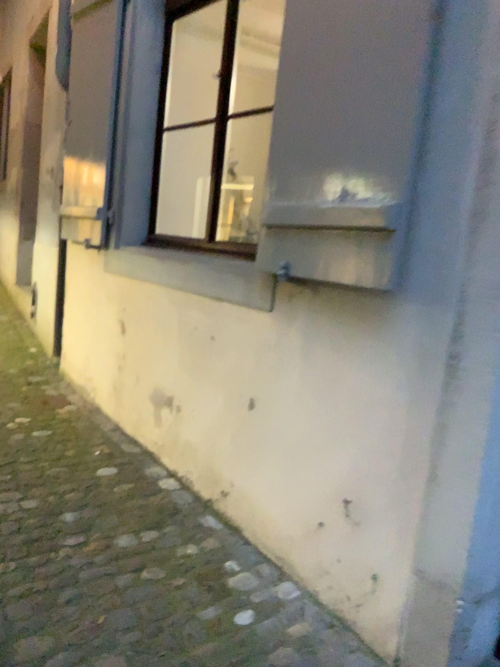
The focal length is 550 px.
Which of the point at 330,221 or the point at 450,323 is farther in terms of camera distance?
the point at 330,221

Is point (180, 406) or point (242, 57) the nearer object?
point (180, 406)

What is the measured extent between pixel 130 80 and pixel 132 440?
1.92 meters

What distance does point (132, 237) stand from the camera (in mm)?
3107

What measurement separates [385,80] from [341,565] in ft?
4.87

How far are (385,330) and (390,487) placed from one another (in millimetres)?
465

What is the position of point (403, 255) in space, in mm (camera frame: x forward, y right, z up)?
(1552, 433, 198)

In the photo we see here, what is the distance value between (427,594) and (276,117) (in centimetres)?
158

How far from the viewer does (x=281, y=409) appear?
2014 millimetres

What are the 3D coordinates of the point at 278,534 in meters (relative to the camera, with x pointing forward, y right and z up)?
(2.03, 0.11, -0.76)

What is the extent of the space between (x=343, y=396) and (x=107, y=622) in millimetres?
987

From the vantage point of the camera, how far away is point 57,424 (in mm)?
2986

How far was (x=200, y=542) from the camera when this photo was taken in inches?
83.2

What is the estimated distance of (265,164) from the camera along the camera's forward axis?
200 centimetres

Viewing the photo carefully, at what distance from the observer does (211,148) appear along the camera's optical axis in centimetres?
288

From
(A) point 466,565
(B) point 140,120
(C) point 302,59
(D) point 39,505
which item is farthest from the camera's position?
(B) point 140,120

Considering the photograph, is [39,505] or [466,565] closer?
[466,565]

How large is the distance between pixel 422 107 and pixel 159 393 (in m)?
1.77

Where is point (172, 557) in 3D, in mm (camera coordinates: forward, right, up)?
(2004, -279, -837)

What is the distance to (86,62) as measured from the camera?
3.24m

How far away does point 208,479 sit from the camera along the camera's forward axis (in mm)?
2393

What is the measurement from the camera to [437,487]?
5.00 ft

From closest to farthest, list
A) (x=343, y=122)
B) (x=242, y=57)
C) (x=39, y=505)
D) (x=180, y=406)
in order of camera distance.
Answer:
(x=343, y=122), (x=39, y=505), (x=180, y=406), (x=242, y=57)
